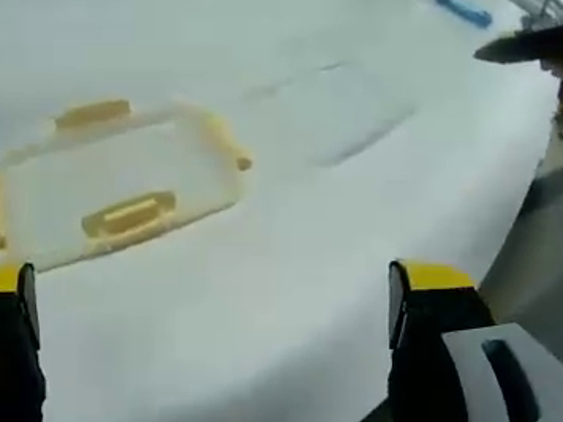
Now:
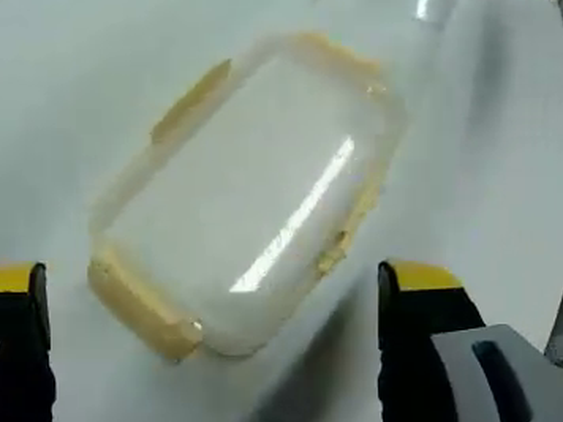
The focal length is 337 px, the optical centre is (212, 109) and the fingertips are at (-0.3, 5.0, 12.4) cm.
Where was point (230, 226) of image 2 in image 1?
[68, 200]
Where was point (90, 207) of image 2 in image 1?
[7, 151]
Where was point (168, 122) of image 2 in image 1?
[69, 121]
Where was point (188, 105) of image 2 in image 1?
[86, 116]
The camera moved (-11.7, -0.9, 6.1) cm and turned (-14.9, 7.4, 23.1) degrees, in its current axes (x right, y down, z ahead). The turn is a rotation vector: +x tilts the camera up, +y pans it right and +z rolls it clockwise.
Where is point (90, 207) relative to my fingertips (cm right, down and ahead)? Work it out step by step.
Same point in image 1: (7, 151)
Lens distortion: too large to triangulate
Depth by eye ≈ 16.8 cm
Right of the camera ≈ -6.6 cm
Down from the camera ≈ 5.3 cm
Offset = (right, down, depth) - fingertips = (-6.6, 5.3, 16.8) - (-0.3, 5.0, 12.4) = (-6.3, 0.3, 4.4) cm
Between the fingers? no
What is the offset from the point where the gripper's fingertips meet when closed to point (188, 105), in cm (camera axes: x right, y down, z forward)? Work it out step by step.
Same point in image 1: (86, 116)
Lens distortion: small
Without the rotation = (86, 116) rotated by (14.9, -7.4, -23.1) degrees = (29, 89)
Disparity in x = 29 - 188 = -159 px
Pixels from centre = 29 - 212 = -183 px
Depth = (focal length × move right - pixels from centre × move ahead) / disparity = (337 × (-11.7) - (-183) × 6.1) / (-159) = (-3942.9 - (-1116.3)) / (-159) = -2826.6 / (-159) = 17.8 cm
Right of the camera = (x - centre x) × depth / focal length = (188 - 212) × 17.8 / 337 = -1.3 cm
Down from the camera = (y - centre y) × depth / focal length = (105 - 109) × 17.8 / 337 = -0.2 cm
Offset = (right, down, depth) - fingertips = (-1.3, -0.2, 17.8) - (-0.3, 5.0, 12.4) = (-1.0, -5.2, 5.4) cm
Between the fingers? no
